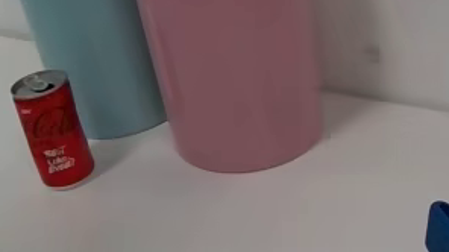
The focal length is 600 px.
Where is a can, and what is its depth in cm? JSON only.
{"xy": [53, 128], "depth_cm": 53.2}
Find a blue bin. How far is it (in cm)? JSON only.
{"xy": [90, 14], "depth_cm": 57.1}
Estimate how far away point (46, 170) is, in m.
0.551
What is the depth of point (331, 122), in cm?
58.5
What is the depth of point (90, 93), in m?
0.610
